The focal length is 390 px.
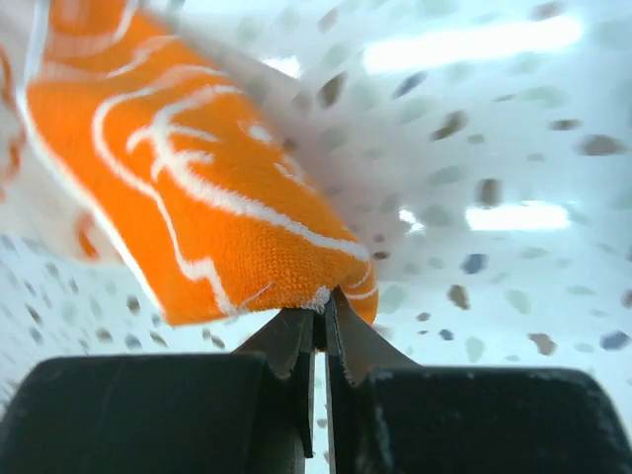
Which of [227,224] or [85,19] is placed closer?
[227,224]

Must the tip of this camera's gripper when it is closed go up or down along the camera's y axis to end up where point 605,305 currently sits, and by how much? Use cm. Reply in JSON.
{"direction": "down", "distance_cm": 2.1}

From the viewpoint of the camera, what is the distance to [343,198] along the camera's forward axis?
25.8 cm

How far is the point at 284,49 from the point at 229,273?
0.537 ft

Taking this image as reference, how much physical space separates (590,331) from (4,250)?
1.595ft

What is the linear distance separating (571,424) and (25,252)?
0.437 metres

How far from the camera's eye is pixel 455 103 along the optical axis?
221 millimetres

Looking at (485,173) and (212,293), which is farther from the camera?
(485,173)

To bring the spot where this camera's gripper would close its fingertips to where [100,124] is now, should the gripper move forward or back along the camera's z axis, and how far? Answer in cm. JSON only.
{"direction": "forward", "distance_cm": 2.5}

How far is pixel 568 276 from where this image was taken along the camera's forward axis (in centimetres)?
23.8

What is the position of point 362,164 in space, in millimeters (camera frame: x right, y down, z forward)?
(25, -50, 247)

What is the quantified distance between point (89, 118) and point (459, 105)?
192 millimetres

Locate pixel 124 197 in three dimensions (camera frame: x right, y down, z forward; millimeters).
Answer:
(-88, -20, 170)

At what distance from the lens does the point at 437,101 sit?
22.3 cm

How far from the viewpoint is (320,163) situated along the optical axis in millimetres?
254

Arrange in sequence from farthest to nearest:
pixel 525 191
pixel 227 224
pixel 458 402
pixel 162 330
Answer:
pixel 162 330 → pixel 525 191 → pixel 227 224 → pixel 458 402

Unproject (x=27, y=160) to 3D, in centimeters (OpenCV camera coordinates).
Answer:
(-24.4, -6.8, 31.6)

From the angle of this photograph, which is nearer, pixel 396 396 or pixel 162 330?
pixel 396 396

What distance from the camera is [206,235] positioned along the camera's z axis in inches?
5.56

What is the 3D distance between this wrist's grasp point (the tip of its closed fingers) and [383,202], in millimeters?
118

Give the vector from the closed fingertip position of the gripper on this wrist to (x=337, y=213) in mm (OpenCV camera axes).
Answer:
(10, -38, 113)

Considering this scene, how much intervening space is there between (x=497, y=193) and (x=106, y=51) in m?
0.259

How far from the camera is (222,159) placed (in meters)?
0.157

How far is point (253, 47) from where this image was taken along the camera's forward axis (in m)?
0.240

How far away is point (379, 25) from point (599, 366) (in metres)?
0.256

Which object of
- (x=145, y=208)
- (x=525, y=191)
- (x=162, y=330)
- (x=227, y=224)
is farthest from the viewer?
(x=162, y=330)

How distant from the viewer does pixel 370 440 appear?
3.4 cm
